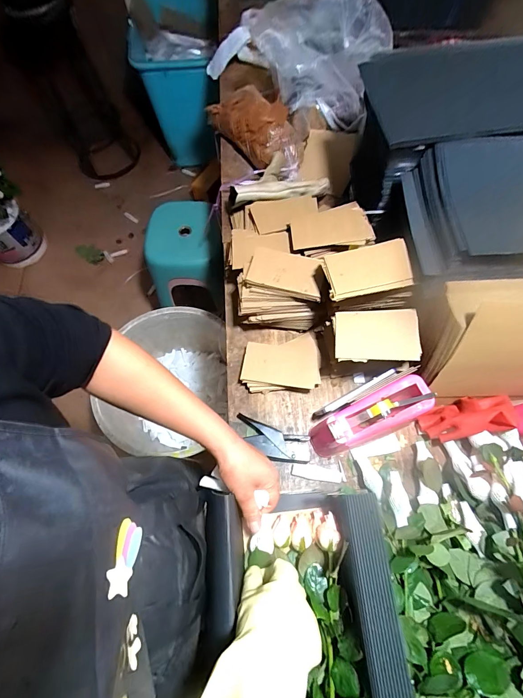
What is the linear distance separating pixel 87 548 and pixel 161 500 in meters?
0.18

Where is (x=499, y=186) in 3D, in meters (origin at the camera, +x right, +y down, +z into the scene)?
(0.434, -0.293, 0.610)

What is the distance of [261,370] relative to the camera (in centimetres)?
63.3

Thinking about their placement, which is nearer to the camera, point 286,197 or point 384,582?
point 384,582

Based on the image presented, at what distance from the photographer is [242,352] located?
66.9cm

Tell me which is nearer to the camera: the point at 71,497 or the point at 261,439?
the point at 71,497

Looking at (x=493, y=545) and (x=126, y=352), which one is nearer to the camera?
(x=126, y=352)

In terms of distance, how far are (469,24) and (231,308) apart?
51.18 inches

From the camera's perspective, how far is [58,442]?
0.24 m

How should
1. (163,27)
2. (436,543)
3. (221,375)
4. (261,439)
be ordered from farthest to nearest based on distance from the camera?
(163,27) → (221,375) → (261,439) → (436,543)

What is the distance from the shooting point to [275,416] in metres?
0.62

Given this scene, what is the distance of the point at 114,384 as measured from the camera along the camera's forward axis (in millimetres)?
387

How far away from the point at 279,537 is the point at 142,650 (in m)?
0.24

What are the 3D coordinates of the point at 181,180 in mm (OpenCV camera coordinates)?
(-483, -1011, 2049)

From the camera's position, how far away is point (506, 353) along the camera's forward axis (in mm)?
520

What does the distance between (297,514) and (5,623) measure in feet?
1.23

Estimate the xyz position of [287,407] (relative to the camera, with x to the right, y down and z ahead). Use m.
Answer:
(0.053, 0.119, 0.630)

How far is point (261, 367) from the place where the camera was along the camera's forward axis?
63.6 cm

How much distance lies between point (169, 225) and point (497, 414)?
3.760 feet

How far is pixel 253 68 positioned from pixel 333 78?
0.41m

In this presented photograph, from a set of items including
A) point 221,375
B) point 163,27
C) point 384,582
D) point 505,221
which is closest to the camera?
point 384,582

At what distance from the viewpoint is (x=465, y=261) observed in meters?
0.48

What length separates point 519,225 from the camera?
649 millimetres
